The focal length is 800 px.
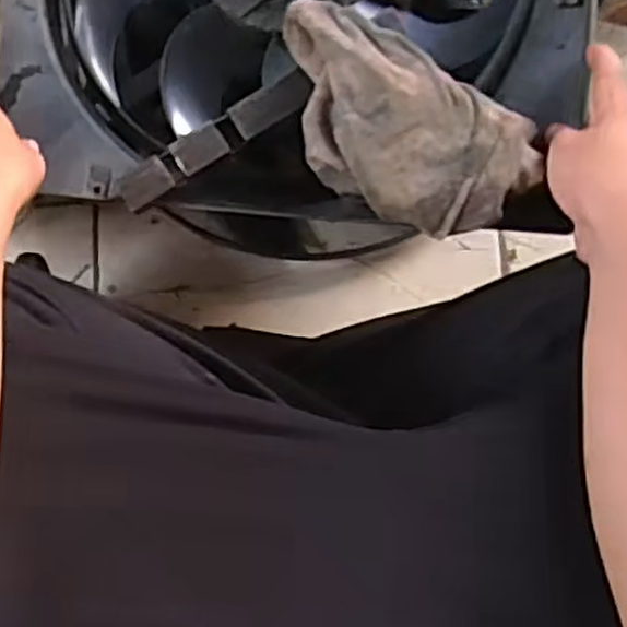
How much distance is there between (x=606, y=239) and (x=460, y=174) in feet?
0.350

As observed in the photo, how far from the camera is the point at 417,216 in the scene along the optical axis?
22.99 inches

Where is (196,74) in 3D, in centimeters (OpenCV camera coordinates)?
(-9.8, -19.4, 65.1)

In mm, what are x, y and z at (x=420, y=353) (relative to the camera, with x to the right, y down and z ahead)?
(80, 32, 633)

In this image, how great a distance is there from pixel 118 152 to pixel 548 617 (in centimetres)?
44.3

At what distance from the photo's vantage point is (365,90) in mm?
571

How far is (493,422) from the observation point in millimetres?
527

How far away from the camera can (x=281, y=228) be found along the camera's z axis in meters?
0.795

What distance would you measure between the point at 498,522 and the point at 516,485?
0.082 ft

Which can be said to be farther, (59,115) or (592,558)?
(59,115)

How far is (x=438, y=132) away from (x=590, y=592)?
0.312 m

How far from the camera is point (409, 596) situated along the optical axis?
1.644ft

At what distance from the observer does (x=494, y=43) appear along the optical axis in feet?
2.054

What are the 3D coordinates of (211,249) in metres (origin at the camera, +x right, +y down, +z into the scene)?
(-0.104, -0.063, 0.790)

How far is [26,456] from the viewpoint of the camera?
517mm

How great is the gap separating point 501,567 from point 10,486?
0.316 metres

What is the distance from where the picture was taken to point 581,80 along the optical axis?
2.044 feet

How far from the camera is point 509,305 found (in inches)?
24.16

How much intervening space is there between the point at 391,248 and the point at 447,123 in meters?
0.234
